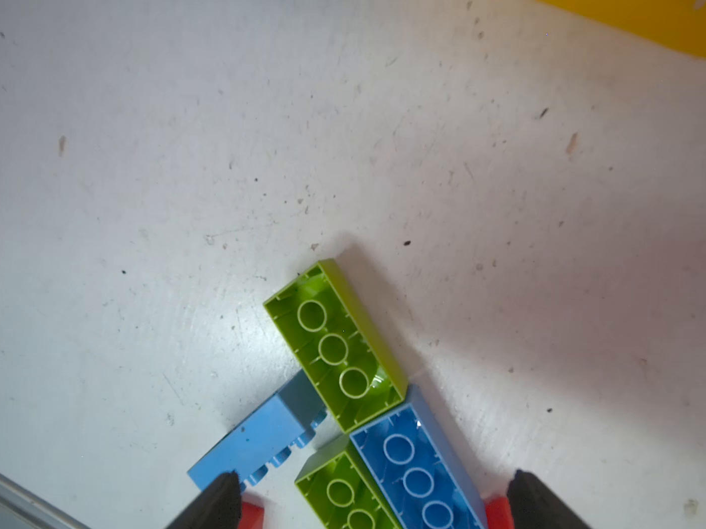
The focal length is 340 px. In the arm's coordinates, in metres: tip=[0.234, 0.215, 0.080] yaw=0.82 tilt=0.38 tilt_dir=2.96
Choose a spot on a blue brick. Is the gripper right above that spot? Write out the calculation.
Blue brick: pixel (281, 424)
Spot straight below the gripper: (391, 412)
Error right in the image ≈ -0.046 m
Error up in the image ≈ -0.007 m
Image right, in the arm's axes = (cos(yaw), sin(yaw)) = (cos(0.82), sin(0.82)) = (0.682, 0.731)
Image up, in the arm's axes = (-sin(yaw), cos(yaw)) = (-0.731, 0.682)
Move = error right × image right + error up × image up = -0.046 × (0.682, 0.731) + (-0.007) × (-0.731, 0.682) = (-0.026, -0.038) m
Goal = tip + move = (0.234, 0.215) + (-0.026, -0.038) = (0.208, 0.177) m
Length of the move = √((-0.026)² + (-0.038)²) = 0.046 m
Lined up (within 0.02 m)? 0.046 ≥ 0.02, so no
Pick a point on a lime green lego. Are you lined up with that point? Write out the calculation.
Lime green lego: pixel (318, 314)
Spot straight below the gripper: (391, 412)
Error right in the image ≈ -0.033 m
Error up in the image ≈ 0.036 m
Image right, in the arm's axes = (cos(yaw), sin(yaw)) = (cos(0.82), sin(0.82)) = (0.682, 0.731)
Image up, in the arm's axes = (-sin(yaw), cos(yaw)) = (-0.731, 0.682)
Move = error right × image right + error up × image up = -0.033 × (0.682, 0.731) + 0.036 × (-0.731, 0.682) = (-0.049, 0.000) m
Goal = tip + move = (0.234, 0.215) + (-0.049, 0.000) = (0.185, 0.215) m
Length of the move = √((-0.049)² + 0.000²) = 0.049 m
Lined up (within 0.02 m)? 0.049 ≥ 0.02, so no
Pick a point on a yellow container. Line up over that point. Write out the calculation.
Yellow container: pixel (699, 28)
Spot straight below the gripper: (391, 412)
Error right in the image ≈ 0.086 m
Error up in the image ≈ 0.119 m
Image right, in the arm's axes = (cos(yaw), sin(yaw)) = (cos(0.82), sin(0.82)) = (0.682, 0.731)
Image up, in the arm's axes = (-sin(yaw), cos(yaw)) = (-0.731, 0.682)
Move = error right × image right + error up × image up = 0.086 × (0.682, 0.731) + 0.119 × (-0.731, 0.682) = (-0.028, 0.144) m
Goal = tip + move = (0.234, 0.215) + (-0.028, 0.144) = (0.206, 0.359) m
Length of the move = √((-0.028)² + 0.144²) = 0.147 m
Lined up already (within 0.02 m)? 0.147 ≥ 0.02, so no
